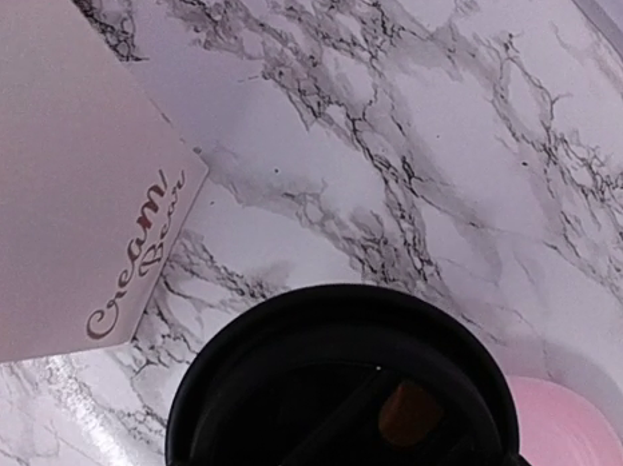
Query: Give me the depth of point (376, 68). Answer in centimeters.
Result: 26.8
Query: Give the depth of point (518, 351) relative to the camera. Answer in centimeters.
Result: 23.9
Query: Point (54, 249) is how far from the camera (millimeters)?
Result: 142
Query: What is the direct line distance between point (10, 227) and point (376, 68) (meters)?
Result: 0.221
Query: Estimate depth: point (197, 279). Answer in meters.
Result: 0.251
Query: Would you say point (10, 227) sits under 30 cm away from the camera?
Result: yes
